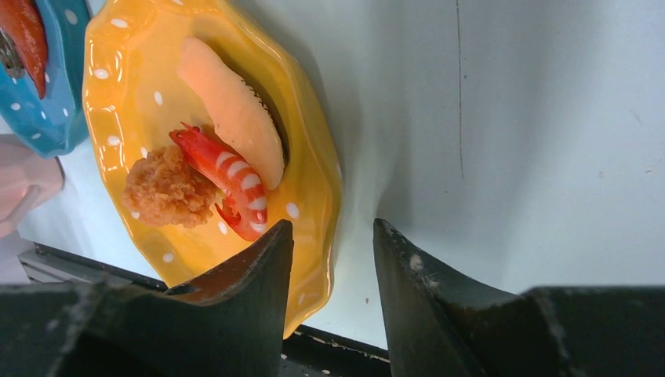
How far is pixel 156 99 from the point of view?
0.195 m

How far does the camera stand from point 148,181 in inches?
6.37

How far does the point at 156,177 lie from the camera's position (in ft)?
0.527

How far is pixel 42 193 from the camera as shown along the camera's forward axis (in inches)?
12.67

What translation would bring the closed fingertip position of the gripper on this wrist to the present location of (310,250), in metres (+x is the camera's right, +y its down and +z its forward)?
(-0.011, 0.012, 0.010)

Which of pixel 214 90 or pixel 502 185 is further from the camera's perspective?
pixel 214 90

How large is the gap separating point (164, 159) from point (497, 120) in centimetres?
14.9

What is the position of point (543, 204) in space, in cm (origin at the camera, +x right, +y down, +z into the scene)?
(7.0, 0.5, 11.2)

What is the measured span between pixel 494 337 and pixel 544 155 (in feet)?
0.280

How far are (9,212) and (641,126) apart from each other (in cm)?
41.7

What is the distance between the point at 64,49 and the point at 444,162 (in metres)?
0.240

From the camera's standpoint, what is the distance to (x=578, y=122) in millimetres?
100

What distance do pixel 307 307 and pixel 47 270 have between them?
1.816 ft

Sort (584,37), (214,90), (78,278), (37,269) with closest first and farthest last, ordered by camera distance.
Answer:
(584,37)
(214,90)
(78,278)
(37,269)

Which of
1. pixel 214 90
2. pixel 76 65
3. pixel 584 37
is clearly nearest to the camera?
pixel 584 37

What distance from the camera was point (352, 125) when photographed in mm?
141

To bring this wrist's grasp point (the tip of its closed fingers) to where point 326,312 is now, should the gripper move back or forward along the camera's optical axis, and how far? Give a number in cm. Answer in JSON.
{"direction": "forward", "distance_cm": 4.1}

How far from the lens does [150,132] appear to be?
209 millimetres

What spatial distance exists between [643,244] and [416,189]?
0.072 meters

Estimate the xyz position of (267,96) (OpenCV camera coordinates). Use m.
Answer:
(-0.029, -0.040, 0.146)

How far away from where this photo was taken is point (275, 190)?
15.6 cm

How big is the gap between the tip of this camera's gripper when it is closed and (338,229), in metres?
0.016

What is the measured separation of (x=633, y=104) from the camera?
9.2cm

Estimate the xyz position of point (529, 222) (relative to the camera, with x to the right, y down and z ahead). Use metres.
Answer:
(0.068, 0.011, 0.117)

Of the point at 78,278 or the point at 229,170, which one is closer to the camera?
the point at 229,170

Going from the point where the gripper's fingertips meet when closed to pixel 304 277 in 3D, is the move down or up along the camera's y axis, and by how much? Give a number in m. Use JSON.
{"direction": "down", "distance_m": 0.025}
